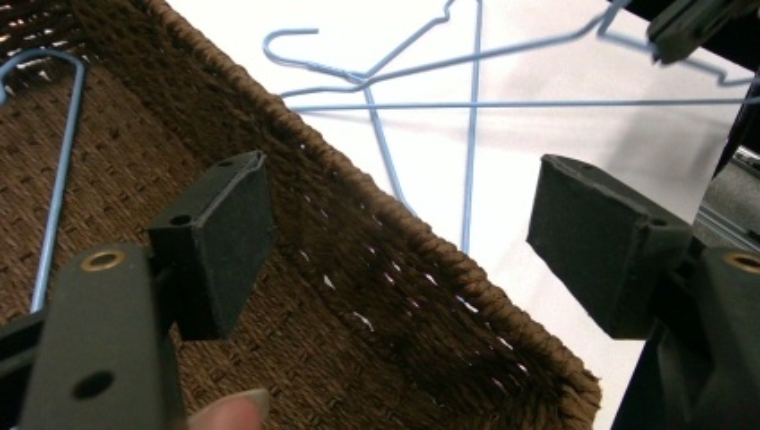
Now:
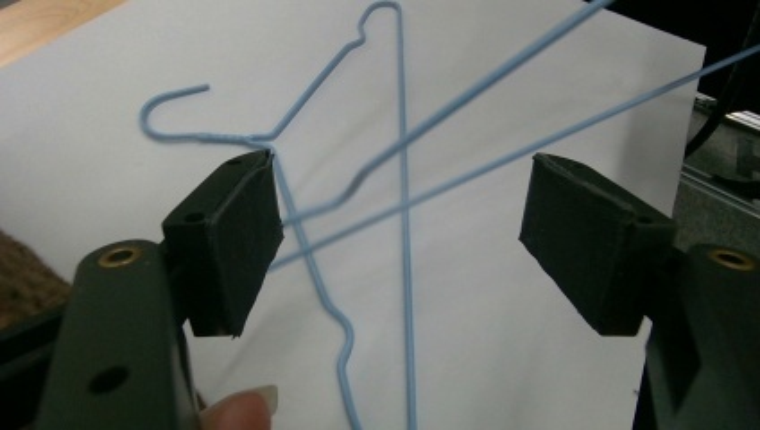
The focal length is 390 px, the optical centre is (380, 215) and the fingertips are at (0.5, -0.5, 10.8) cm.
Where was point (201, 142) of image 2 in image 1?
[310, 69]
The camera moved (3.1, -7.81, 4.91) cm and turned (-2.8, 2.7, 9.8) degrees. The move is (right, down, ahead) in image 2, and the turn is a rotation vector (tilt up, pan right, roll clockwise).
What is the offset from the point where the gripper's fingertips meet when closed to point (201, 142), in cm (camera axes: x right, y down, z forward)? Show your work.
Match in image 1: (310, 69)
Lens distortion: small
Without the rotation = (310, 69) rotated by (2.8, -2.7, -9.8) degrees = (263, 61)
Disparity in y = 61 − 142 = -81 px
Pixels from centre = 61 − 215 = -154 px
Depth = (focal length × move down − pixels from centre × move ahead) ÷ disparity = (390 × (-7.81) − (-154) × 4.91) ÷ (-81) = (-3045.9 − (-756.14)) ÷ (-81) = -2289.76 ÷ (-81) = 28.3 cm
Right of the camera = (x − centre x) × depth ÷ focal length = (201 − 380) × 28.3 ÷ 390 = -13.0 cm
Down from the camera = (y − centre y) × depth ÷ focal length = (142 − 215) × 28.3 ÷ 390 = -5.3 cm
From the fingertips = (right, down, depth) − fingertips = (-13.0, -5.3, 28.3) − (0.5, -0.5, 10.8) = (-13.5, -4.8, 17.5) cm
Between the fingers? no
